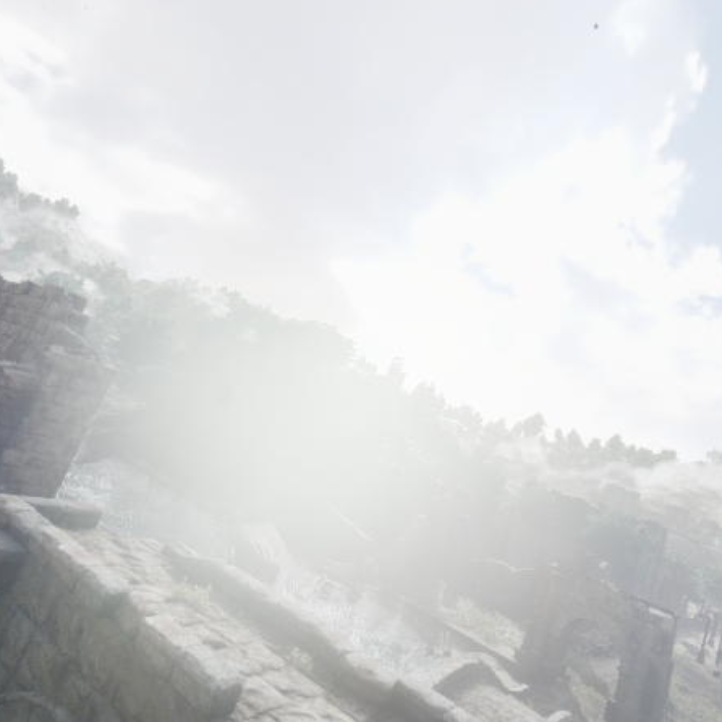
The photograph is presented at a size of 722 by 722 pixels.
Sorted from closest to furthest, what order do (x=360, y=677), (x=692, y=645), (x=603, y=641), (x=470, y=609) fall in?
1. (x=360, y=677)
2. (x=470, y=609)
3. (x=603, y=641)
4. (x=692, y=645)

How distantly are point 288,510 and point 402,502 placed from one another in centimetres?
1142

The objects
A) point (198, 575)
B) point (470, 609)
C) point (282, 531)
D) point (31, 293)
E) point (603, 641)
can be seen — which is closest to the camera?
point (198, 575)

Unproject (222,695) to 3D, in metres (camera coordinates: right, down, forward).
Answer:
(-1.27, 3.17, 5.02)

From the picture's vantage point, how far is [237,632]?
706 centimetres

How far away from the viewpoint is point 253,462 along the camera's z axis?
52.4 meters

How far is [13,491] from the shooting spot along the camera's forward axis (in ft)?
38.6

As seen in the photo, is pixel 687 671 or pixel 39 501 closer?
pixel 39 501

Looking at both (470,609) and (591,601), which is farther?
(470,609)

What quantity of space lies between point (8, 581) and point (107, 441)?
1937 inches

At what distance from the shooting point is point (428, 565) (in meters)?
40.8

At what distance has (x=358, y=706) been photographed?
19.9ft

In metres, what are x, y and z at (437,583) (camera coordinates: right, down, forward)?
(6.31, 17.82, 40.79)

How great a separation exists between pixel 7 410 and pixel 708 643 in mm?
87847

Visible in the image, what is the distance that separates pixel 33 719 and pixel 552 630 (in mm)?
31241

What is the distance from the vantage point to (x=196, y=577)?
8.44 metres

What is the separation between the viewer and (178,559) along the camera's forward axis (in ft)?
28.7

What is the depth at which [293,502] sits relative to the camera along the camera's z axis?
4698cm

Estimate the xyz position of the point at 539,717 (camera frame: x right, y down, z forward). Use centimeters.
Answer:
(690, 1368, 1923)

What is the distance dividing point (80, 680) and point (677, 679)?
1905 inches

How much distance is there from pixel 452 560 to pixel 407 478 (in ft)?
30.7

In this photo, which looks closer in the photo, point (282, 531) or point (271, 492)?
point (282, 531)

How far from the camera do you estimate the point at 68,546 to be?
7.23m
